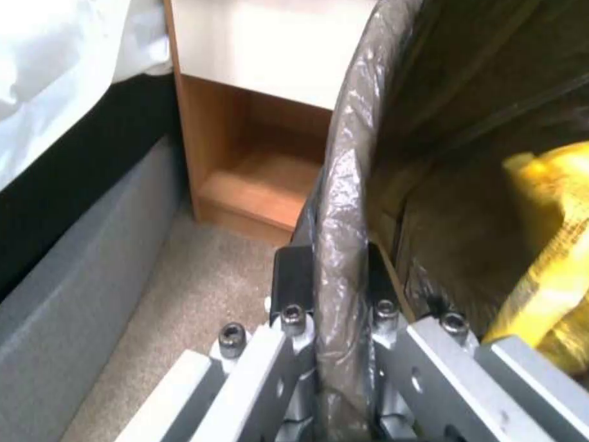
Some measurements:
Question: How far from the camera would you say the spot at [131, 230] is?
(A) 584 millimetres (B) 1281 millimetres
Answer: A

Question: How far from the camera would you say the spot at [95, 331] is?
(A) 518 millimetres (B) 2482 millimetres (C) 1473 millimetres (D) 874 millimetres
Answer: A

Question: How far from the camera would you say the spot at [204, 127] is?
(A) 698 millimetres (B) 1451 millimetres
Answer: A

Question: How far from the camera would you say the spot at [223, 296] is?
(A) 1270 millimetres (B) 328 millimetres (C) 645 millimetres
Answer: C

